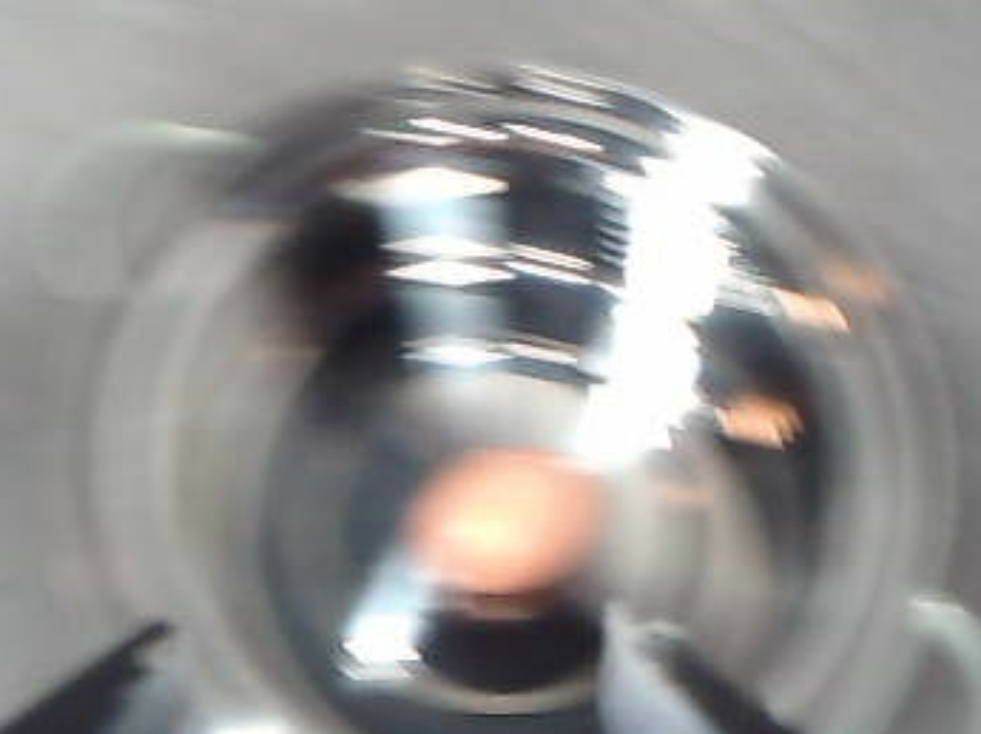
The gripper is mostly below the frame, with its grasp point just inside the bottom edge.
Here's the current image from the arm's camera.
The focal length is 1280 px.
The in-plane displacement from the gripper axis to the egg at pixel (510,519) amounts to 29 mm right and 109 mm down.
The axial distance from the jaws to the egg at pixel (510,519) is 261 mm.
